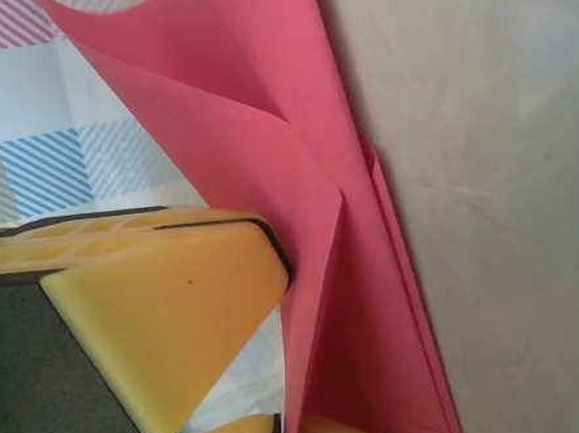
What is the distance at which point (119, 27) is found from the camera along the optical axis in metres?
0.133

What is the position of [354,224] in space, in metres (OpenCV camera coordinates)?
(0.009, 0.001, 0.073)

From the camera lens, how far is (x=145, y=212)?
124 mm

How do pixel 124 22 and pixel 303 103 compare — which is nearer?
pixel 303 103

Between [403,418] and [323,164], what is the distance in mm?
40

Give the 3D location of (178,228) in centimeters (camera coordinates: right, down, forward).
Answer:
(-2.1, 0.2, 9.9)

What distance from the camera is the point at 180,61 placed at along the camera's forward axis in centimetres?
11.7

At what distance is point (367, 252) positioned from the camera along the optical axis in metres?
0.073

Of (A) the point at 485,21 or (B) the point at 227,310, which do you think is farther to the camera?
(B) the point at 227,310

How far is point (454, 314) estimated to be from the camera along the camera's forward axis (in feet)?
0.206

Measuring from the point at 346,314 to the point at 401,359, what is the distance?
0.039ft

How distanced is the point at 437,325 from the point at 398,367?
0.012 meters

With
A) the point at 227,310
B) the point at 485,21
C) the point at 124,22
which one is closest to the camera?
the point at 485,21

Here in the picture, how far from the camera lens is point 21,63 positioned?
49.6 cm

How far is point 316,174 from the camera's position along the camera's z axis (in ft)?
0.257

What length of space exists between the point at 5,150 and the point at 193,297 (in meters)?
0.517

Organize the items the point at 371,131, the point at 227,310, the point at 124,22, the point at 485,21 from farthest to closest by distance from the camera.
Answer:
the point at 124,22, the point at 227,310, the point at 371,131, the point at 485,21

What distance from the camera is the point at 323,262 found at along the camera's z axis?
0.081 metres

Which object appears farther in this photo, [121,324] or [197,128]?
[197,128]

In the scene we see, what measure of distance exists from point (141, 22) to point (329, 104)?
76 mm

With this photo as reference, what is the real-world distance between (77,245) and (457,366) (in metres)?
0.073

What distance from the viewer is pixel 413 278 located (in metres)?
0.067

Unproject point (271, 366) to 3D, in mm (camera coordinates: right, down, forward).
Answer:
(-5, 40, 134)
